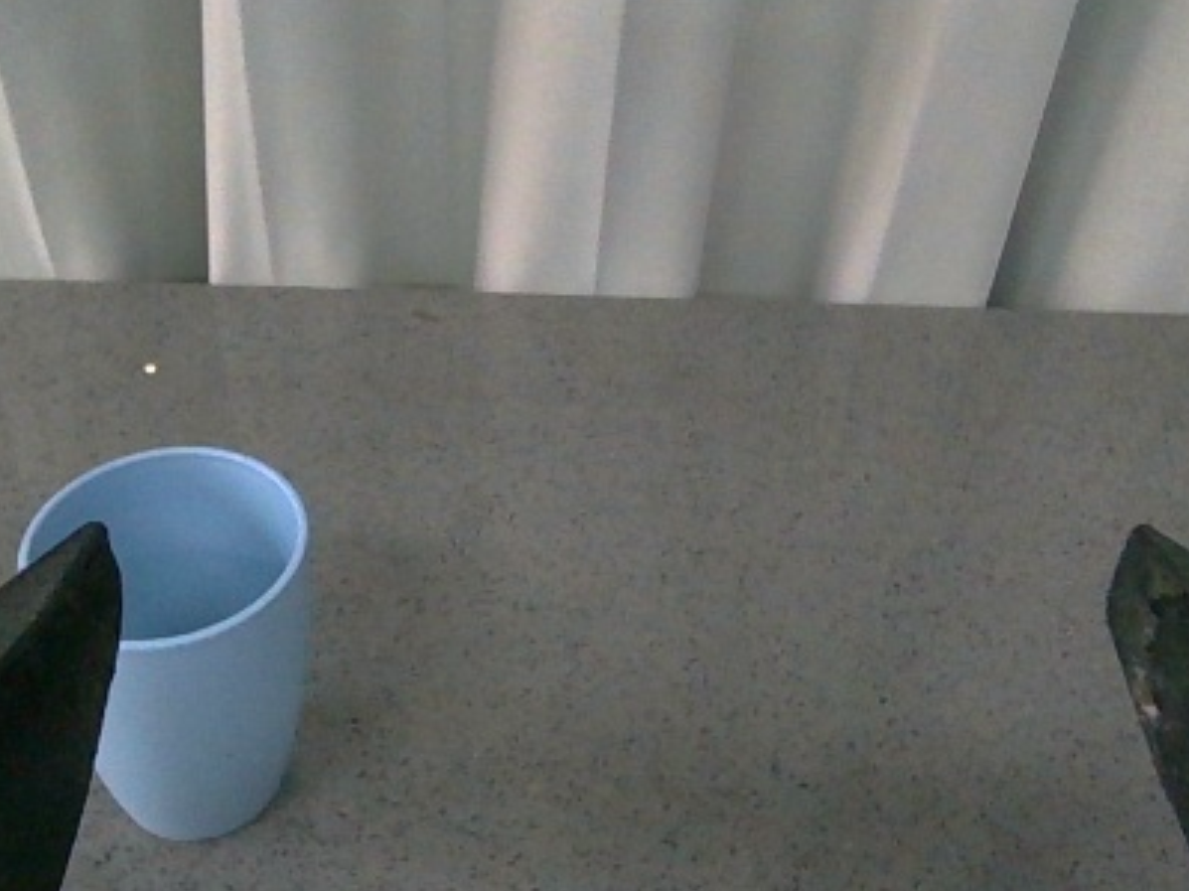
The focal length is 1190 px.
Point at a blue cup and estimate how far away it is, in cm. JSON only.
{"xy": [207, 525], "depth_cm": 37.2}
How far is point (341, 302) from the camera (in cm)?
63.9
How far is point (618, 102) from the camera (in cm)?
58.3
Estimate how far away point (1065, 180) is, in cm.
63.0
